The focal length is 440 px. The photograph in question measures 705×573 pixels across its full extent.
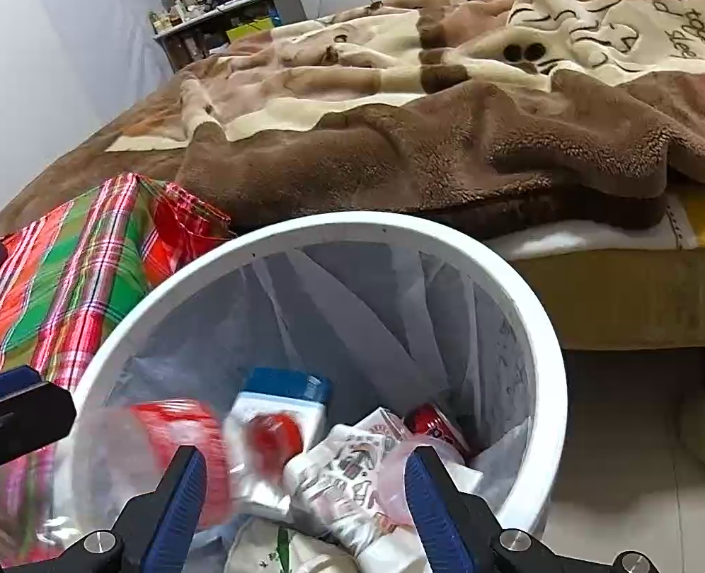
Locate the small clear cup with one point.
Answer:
[400, 474]

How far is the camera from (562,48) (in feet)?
1.96

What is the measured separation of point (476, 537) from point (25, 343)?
13.37 inches

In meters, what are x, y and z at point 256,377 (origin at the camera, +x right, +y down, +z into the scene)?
(-0.060, 0.056, 0.264)

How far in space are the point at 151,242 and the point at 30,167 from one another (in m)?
1.31

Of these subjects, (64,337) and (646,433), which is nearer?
(64,337)

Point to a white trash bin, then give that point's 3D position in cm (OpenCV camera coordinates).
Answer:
(546, 333), at (7.9, 1.6, 16.3)

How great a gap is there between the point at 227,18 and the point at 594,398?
7.971ft

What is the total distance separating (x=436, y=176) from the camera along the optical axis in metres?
0.43

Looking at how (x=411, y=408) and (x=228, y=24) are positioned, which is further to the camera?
(x=228, y=24)

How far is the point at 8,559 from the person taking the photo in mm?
132

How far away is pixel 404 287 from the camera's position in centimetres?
26.2

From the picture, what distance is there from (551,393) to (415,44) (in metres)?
0.81

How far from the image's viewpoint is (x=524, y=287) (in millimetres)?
184

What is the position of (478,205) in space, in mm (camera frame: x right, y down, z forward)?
(124, -81, 414)

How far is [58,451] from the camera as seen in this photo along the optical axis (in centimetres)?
17.0

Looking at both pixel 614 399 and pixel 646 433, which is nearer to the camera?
pixel 646 433

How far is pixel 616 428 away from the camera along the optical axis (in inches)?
24.01

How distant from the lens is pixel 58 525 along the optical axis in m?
0.14
